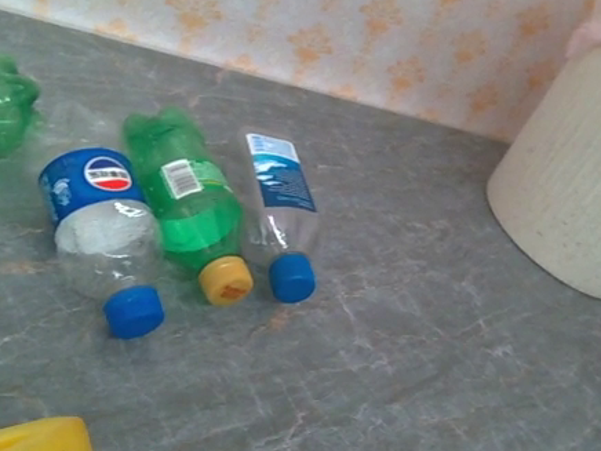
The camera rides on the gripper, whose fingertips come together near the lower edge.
How far in the gripper's pointing direction does the green bottle @ (184, 195) lie beyond the fingertips?
Options: 11.8 cm | 25.2 cm | 5.5 cm | 2.6 cm

25.2 cm

Relative to the hand, does the green bottle @ (184, 195) fall on the left or right?
Options: left | right

left

